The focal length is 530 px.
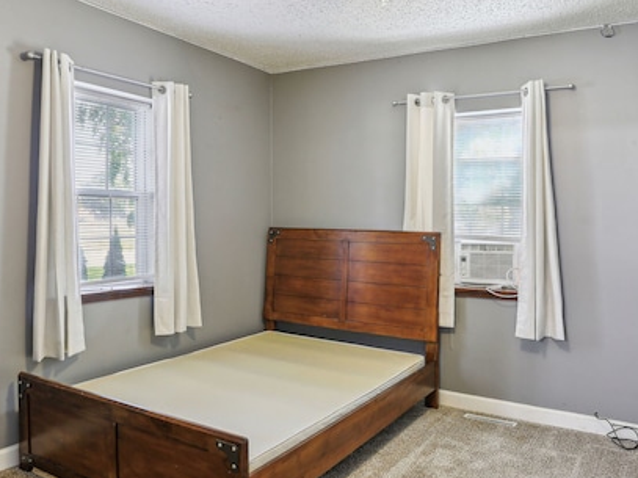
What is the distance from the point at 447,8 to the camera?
2866 millimetres

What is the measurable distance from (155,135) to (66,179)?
27.2 inches

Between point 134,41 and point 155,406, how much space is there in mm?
2101

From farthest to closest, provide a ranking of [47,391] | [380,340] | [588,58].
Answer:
[380,340] → [588,58] → [47,391]

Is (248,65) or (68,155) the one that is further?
(248,65)

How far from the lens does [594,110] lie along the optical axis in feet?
9.95

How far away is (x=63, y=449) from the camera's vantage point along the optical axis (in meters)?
2.52

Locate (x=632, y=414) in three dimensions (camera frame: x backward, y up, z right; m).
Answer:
(-2.97, -1.02, 1.82)

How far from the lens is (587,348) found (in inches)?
122

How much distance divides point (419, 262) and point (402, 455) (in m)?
1.22

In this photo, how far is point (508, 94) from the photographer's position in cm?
330

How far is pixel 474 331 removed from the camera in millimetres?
3463

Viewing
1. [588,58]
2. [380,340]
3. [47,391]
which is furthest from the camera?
[380,340]

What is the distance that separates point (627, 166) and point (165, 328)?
288 cm

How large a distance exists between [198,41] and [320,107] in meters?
1.00

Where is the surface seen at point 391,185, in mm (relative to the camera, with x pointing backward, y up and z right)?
(-3757, 381, 522)

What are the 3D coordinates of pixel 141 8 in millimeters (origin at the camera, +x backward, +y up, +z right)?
(-2995, 1280, -976)

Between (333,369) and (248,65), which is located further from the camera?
(248,65)

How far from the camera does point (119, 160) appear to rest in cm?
321

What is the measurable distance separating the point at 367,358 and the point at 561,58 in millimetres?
2201

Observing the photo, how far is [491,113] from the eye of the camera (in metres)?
3.37

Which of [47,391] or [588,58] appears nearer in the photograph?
[47,391]

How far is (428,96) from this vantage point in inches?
136
